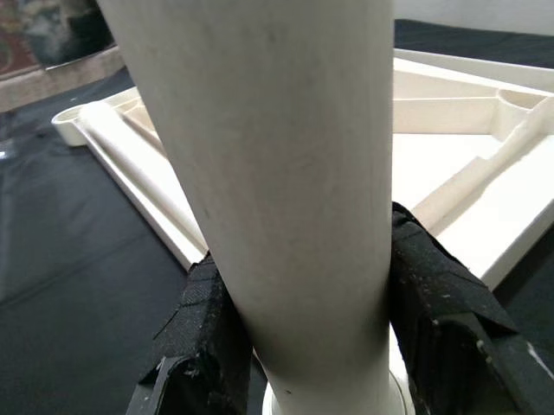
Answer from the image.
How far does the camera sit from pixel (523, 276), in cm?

18.8 centimeters.

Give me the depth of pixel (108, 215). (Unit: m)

0.265 meters.

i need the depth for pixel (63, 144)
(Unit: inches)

15.3 inches.

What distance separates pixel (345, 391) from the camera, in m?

0.079 meters.

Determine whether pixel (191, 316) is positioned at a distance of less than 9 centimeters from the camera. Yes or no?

Yes.

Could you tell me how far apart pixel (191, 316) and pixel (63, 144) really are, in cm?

40.1 centimeters.

